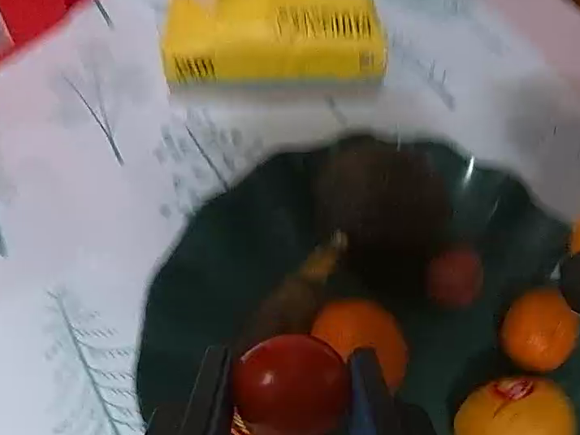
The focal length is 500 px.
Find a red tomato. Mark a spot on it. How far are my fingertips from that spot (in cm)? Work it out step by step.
Where the fingertips would meet: pixel (281, 367), depth ≈ 13.1 cm
Red tomato: pixel (292, 382), depth ≈ 10.6 cm
Ahead = object depth - fingertip depth = 10.6 - 13.1 = -2.5 cm
Right of the fingertips ≈ 0.2 cm
Down from the fingertips ≈ -0.3 cm
Straight-line distance = √(ahead² + right² + down²) = √((-2.5)² + 0.2² + (-0.3)²) = 2.5 cm
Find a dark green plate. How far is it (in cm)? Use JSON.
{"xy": [251, 235], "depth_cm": 24.9}
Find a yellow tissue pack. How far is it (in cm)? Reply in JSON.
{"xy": [269, 30], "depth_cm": 26.6}
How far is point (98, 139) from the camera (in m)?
0.295
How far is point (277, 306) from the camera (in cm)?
20.9
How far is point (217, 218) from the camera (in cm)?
24.3
